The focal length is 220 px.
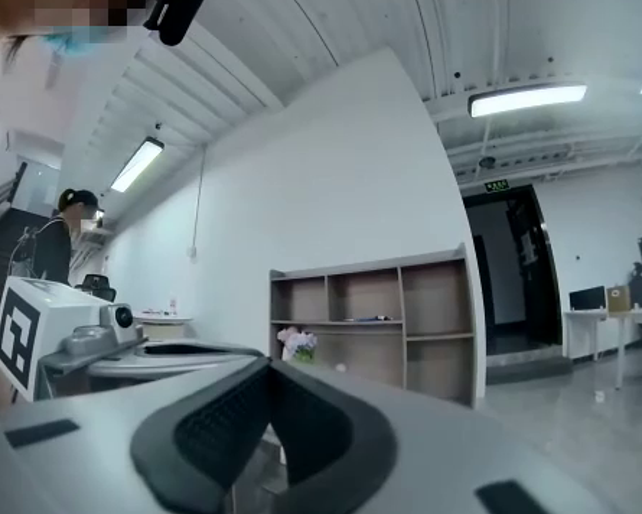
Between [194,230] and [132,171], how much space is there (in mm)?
990

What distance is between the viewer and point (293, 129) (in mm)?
1452

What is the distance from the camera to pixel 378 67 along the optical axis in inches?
49.12

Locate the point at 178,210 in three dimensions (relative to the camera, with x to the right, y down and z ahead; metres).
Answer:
(-1.473, -0.501, 1.942)

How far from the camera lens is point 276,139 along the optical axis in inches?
59.51

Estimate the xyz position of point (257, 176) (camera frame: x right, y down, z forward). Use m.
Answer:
(-0.456, -0.597, 1.507)

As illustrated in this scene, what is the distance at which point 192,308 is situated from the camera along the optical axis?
1531 mm

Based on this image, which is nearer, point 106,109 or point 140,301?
point 106,109

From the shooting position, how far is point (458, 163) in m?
2.55

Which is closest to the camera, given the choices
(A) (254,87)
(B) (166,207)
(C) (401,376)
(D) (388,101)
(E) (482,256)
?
(C) (401,376)

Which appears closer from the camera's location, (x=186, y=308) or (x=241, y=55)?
(x=241, y=55)

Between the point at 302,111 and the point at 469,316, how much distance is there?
1624 millimetres

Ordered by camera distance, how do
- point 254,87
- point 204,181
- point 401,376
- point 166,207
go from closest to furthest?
point 401,376
point 254,87
point 204,181
point 166,207

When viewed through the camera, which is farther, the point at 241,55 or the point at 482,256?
the point at 482,256

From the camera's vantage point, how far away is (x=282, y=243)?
1.29 metres

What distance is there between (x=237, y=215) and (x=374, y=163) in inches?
39.51

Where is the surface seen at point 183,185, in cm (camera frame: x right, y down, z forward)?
(-145.9, -79.1, 200.3)

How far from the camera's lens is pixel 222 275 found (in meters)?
1.46

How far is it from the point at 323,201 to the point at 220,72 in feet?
4.63

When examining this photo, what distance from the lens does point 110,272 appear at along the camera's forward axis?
2742 mm

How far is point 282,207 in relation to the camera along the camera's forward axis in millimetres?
1351

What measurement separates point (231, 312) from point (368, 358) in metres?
0.92

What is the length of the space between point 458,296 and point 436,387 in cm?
37.7
